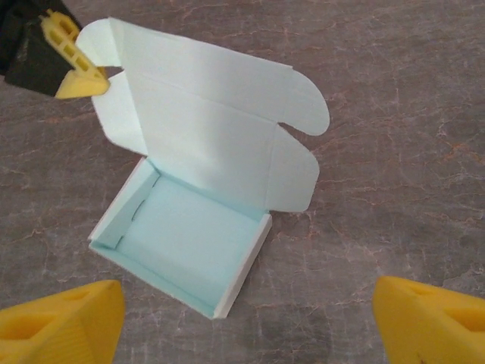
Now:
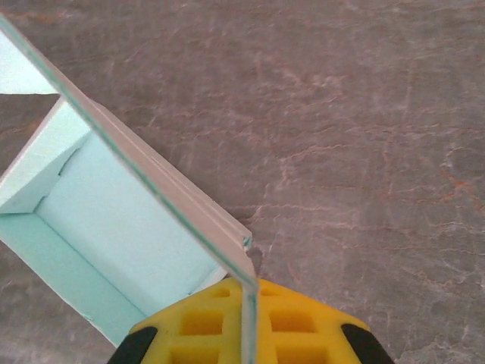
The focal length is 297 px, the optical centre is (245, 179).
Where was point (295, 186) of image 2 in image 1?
[325, 167]
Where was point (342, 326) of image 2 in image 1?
on the gripper
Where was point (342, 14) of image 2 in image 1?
[336, 55]
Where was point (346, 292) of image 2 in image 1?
[382, 237]
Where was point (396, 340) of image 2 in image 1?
[435, 270]
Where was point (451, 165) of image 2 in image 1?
[445, 133]
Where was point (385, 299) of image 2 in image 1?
[416, 239]
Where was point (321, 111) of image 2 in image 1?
[334, 115]
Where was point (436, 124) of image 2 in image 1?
[425, 108]
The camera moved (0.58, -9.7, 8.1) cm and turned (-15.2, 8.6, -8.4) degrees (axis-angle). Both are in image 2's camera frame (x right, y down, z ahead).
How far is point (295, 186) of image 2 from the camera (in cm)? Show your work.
Match in image 1: (325, 167)
Lens distortion: small
Corrected for the turn = (325, 167) rotated by (15.2, -8.6, 8.4) degrees = (288, 96)
Parallax in y = 96 - 186 = -90 px
Pixels from centre = 96 - 179 = -83 px
Depth = (focal length * move down - pixels from centre * move ahead) / parallax = (297 * (-9.7) - (-83) * 8.1) / (-90) = (-2880.9 - (-672.3)) / (-90) = -2208.6 / (-90) = 24.5 cm
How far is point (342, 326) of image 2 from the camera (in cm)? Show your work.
Match in image 1: it moves with the camera, so can't triangulate
Depth by eye ≈ 6.3 cm
